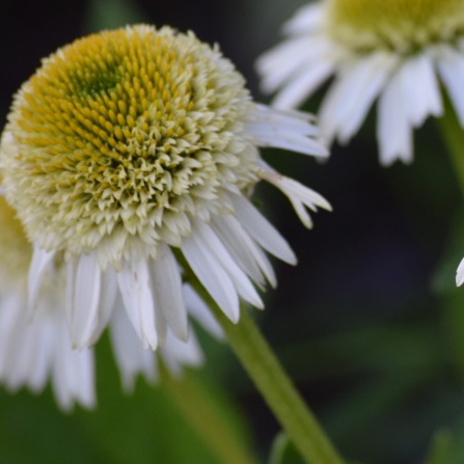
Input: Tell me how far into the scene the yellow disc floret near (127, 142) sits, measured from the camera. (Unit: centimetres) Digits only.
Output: 27.9
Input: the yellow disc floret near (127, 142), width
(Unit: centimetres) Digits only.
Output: 3.9
